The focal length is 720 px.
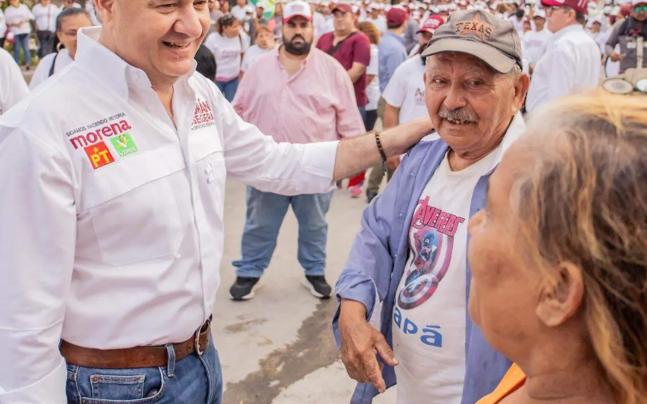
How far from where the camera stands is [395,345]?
2236 millimetres

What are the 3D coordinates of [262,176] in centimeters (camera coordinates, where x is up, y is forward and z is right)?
(9, 255, -22)

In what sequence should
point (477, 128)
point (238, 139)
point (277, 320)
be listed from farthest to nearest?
point (277, 320) → point (238, 139) → point (477, 128)

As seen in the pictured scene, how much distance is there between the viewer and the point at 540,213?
0.94 meters

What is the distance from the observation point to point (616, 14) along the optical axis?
21.2 meters

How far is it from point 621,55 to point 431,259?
889 centimetres

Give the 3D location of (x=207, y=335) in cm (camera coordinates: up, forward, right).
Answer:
(-39, 210, -34)

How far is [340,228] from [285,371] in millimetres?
2573

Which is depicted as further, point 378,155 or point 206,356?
point 378,155

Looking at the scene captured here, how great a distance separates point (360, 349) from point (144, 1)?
1092 mm

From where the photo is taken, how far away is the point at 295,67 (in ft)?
17.3

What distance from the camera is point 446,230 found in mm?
2065

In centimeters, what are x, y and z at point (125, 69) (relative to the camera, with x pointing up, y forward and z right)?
(34, 182, -50)

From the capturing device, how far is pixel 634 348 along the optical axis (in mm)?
925

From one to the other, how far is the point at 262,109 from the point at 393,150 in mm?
2922

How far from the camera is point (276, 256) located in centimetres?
598

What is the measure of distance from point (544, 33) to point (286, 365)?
27.0 ft

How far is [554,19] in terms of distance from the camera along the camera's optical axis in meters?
6.51

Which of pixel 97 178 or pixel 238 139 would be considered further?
pixel 238 139

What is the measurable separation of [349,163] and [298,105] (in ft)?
8.70

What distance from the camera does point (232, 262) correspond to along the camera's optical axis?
525 centimetres

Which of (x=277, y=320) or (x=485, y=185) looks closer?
(x=485, y=185)

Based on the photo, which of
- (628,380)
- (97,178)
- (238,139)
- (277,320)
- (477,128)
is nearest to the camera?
(628,380)
